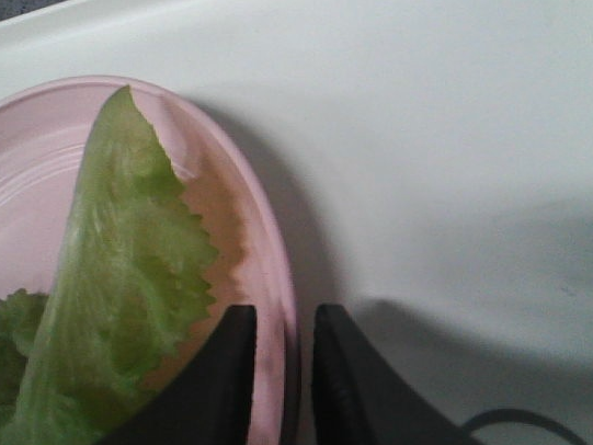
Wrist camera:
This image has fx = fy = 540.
(1) How much distance separates the camera from the spot at [181, 152] in inches?
Solution: 6.4
(2) what depth is the spot at [339, 166] at
Use inches.
Solution: 6.7
(3) Please verify whether the lens is less than 10 inches from the spot at [305, 333]. (yes/no)
Solution: Yes
